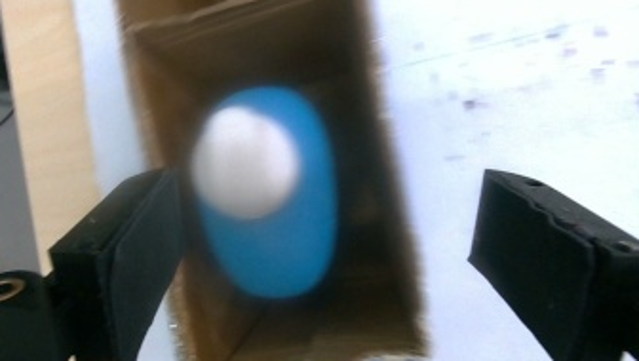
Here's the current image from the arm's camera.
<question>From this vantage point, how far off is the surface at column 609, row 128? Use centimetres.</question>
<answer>30.3 centimetres</answer>
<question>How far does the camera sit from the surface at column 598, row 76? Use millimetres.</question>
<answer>305 millimetres</answer>
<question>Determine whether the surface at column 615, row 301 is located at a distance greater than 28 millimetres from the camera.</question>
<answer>yep</answer>
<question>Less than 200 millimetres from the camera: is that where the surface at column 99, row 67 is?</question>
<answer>nope</answer>
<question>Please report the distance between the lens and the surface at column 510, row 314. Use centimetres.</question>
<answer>30.3 centimetres</answer>
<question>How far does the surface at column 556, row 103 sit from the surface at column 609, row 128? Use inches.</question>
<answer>1.5 inches</answer>
